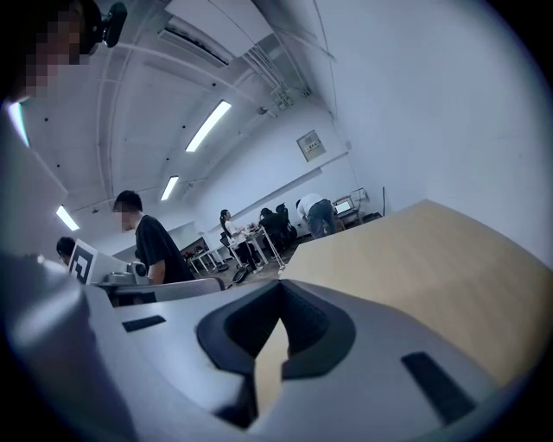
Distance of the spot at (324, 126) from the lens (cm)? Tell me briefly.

The camera is separated from the spot at (324, 126) by 229.9 centimeters.

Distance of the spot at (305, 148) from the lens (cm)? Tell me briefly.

The camera is separated from the spot at (305, 148) by 261.2 centimeters.

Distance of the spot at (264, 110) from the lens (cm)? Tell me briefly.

The camera is separated from the spot at (264, 110) by 201.6 centimeters.

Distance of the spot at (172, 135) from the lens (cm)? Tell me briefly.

The camera is separated from the spot at (172, 135) by 191.9 centimeters.

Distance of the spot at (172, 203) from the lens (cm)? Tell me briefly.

The camera is separated from the spot at (172, 203) by 419.8 centimeters.

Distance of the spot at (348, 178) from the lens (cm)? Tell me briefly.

The camera is separated from the spot at (348, 178) by 246.3 centimeters.

